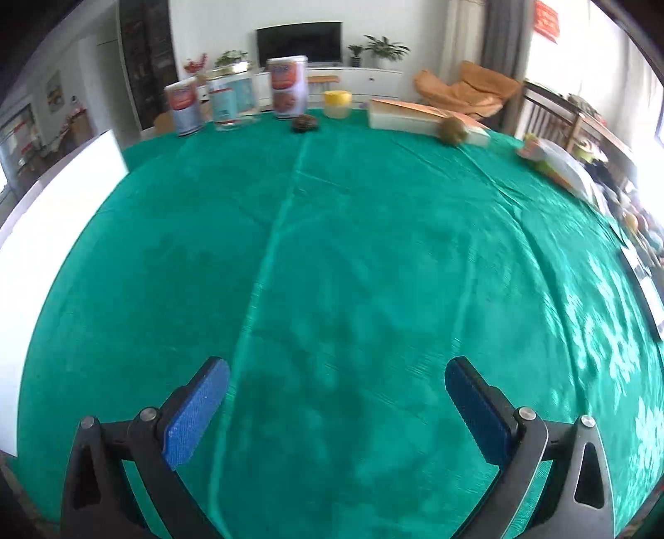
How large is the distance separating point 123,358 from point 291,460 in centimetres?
13.4

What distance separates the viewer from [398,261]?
0.583 feet

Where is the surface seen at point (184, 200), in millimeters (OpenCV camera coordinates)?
(-165, -93, 234)

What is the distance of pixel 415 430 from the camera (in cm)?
11.1

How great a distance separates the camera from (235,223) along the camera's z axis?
0.670 feet

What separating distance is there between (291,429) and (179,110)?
0.547 m

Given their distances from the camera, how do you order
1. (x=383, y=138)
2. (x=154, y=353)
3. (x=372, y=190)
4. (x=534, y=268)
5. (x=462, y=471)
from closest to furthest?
(x=462, y=471) → (x=154, y=353) → (x=534, y=268) → (x=372, y=190) → (x=383, y=138)

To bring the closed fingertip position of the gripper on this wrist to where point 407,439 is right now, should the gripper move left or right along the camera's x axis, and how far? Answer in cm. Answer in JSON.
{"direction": "right", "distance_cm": 3.5}

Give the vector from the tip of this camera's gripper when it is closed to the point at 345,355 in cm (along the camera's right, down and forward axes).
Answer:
(0.4, 0.2, 0.8)

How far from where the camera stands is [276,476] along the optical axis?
0.318 feet

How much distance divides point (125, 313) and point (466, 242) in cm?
28.3

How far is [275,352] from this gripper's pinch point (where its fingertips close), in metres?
0.036

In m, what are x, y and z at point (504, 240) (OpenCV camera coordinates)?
(0.153, -0.041, 0.194)

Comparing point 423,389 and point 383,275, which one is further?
point 383,275

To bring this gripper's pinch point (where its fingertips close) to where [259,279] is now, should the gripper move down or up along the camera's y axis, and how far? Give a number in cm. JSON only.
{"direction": "up", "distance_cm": 4.0}

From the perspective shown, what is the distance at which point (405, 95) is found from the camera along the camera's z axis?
204.3 centimetres

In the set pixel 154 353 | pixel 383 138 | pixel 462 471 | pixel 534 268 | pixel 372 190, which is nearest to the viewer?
pixel 462 471

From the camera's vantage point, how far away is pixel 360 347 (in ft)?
0.459

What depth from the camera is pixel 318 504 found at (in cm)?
8.8

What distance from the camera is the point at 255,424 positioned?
0.113 metres

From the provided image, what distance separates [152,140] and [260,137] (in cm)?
34.9

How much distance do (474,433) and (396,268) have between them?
4.75 inches

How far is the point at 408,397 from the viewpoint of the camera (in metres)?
0.122

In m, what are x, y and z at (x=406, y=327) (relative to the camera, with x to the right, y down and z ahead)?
(0.042, 0.025, 0.147)

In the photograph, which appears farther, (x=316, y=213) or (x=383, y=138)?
(x=383, y=138)

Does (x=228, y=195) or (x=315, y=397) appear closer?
(x=315, y=397)

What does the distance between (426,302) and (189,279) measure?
16.9cm
